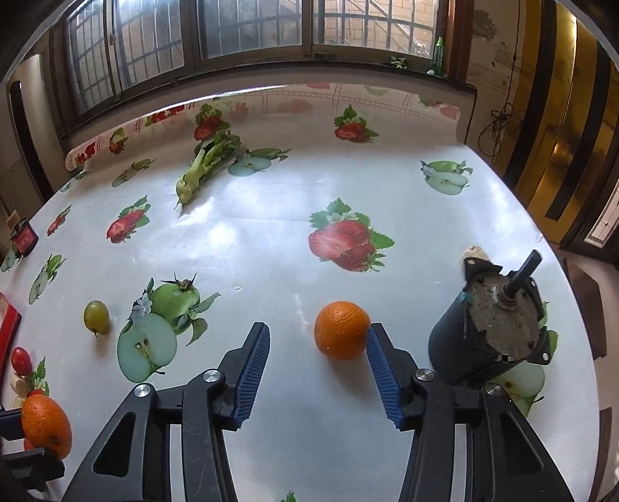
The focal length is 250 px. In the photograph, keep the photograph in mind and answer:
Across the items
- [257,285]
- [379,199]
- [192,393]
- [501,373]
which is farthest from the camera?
[379,199]

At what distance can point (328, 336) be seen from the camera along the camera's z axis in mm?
125

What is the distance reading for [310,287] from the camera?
7.05 inches

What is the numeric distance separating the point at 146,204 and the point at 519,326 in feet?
1.273

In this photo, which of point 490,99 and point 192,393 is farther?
point 490,99

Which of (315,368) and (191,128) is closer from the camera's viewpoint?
(315,368)

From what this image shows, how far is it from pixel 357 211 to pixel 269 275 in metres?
0.110

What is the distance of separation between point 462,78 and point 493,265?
1144mm

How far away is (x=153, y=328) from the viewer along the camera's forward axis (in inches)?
6.07

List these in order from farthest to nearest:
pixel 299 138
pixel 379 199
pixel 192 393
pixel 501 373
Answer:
pixel 299 138 > pixel 379 199 > pixel 501 373 > pixel 192 393

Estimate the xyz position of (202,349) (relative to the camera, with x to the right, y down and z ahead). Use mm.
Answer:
(-73, 65, 146)

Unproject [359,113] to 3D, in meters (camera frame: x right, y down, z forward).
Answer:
(0.086, -0.246, 0.383)

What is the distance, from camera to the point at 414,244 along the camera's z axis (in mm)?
208

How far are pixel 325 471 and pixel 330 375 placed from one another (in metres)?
0.061

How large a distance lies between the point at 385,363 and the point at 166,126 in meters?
0.536

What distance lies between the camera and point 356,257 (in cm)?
19.8

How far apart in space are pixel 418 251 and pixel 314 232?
0.309 feet

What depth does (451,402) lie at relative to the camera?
0.187 feet

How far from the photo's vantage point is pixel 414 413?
0.060 meters

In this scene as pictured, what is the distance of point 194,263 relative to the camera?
0.651ft

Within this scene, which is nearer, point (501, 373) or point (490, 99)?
point (501, 373)

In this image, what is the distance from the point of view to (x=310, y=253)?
20.3 cm

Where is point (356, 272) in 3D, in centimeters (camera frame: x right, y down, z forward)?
(3.6, 1.6, 18.8)
